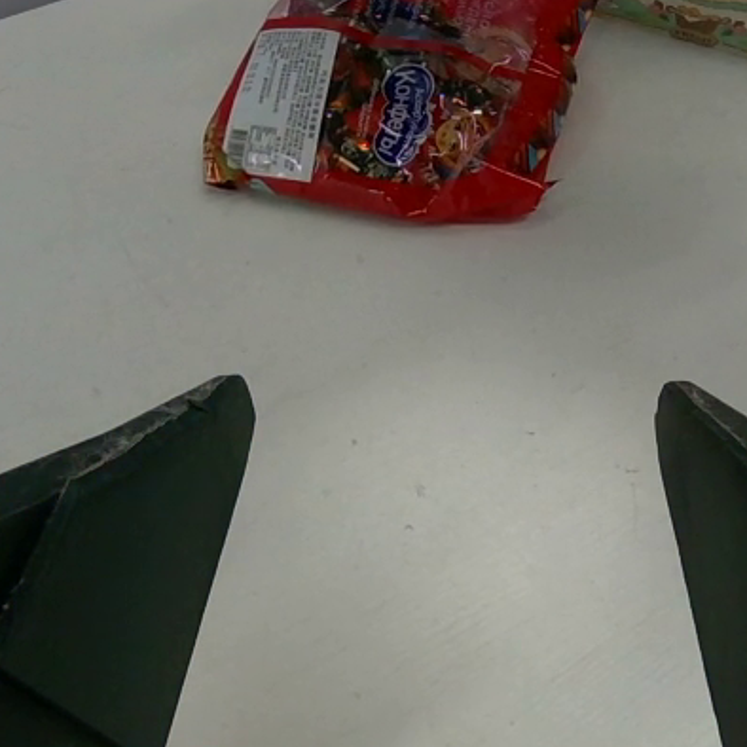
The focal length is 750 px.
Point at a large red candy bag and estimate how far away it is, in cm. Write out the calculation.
Location: (408, 101)
Endpoints: (246, 59), (563, 114)
Size in the image = √((563 − 246)² + (114 − 59)²) = 322 px
Physical size ≈ 20.8 cm
Distance = focal length × physical size / size in the image = 750 × 20.8 / 322 = 48.4 cm
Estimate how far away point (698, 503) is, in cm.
12.0
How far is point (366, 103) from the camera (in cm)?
46.7
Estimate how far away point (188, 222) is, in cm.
47.5
